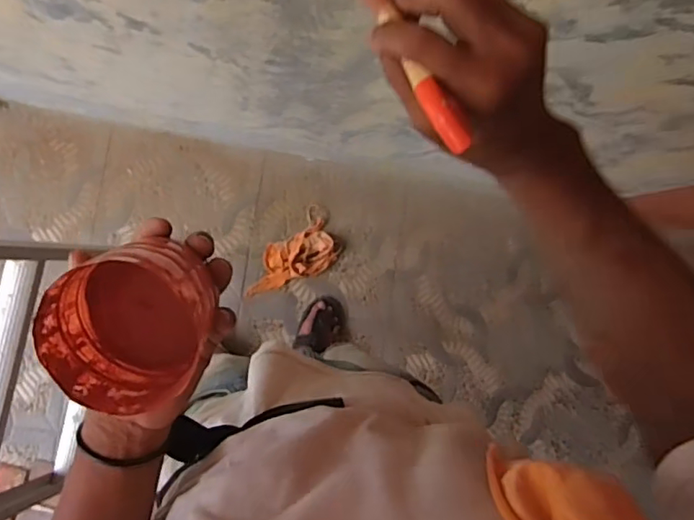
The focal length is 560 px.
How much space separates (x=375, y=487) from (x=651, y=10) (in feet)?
1.721

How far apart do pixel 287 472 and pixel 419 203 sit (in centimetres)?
121.1

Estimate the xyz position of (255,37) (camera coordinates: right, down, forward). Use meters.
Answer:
(-0.123, -0.296, 0.738)

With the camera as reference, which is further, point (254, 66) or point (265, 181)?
point (265, 181)

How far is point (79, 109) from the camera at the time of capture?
1327mm

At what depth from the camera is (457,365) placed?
5.113ft

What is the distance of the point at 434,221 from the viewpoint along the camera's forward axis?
5.029 feet

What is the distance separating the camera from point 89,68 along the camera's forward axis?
97.8 centimetres

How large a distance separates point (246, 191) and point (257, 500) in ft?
3.862

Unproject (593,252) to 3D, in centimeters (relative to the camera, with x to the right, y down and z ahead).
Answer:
(16.6, -0.5, 40.0)

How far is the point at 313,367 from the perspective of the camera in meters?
0.570

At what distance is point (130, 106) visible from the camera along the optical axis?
4.372 ft

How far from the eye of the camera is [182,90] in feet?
3.509

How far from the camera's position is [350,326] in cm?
149.8

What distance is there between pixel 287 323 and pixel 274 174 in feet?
1.294

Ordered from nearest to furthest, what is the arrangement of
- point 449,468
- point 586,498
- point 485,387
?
1. point 586,498
2. point 449,468
3. point 485,387

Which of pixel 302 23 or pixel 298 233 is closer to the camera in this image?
pixel 302 23

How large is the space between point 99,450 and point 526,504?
0.932ft

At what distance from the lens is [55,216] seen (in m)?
1.361

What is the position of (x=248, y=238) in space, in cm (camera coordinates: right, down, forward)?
(-26.0, -5.8, 146.3)

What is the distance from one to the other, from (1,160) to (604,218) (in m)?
1.418

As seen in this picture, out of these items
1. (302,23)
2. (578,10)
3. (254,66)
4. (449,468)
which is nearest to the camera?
(449,468)

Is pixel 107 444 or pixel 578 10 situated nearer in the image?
pixel 107 444
